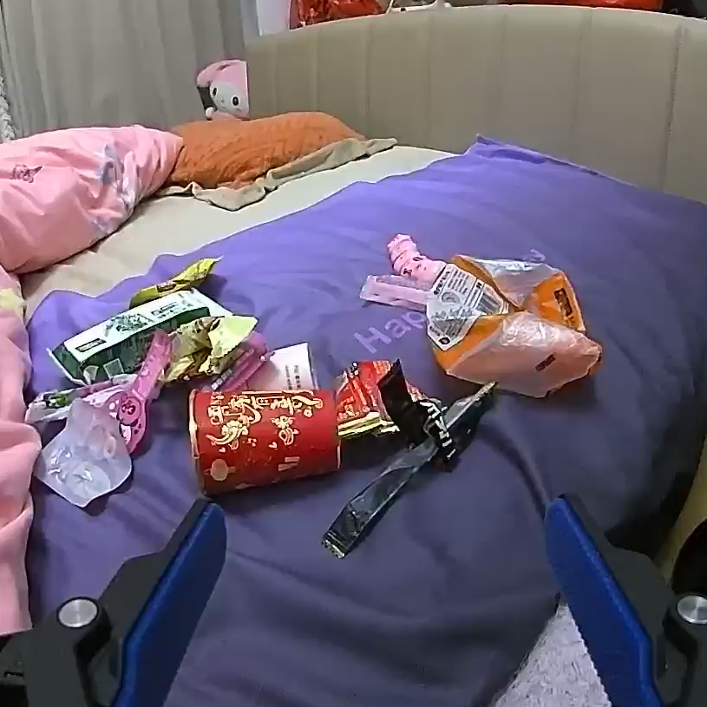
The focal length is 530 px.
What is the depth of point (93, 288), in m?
0.63
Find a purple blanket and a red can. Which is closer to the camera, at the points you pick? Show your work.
Purple blanket: pixel (332, 683), depth ≈ 21.2 cm
Red can: pixel (250, 440), depth ≈ 29.0 cm
Compare the depths: 21.2 < 29.0
Closer to the camera: purple blanket
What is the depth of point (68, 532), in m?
0.29
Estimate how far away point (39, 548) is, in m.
0.28
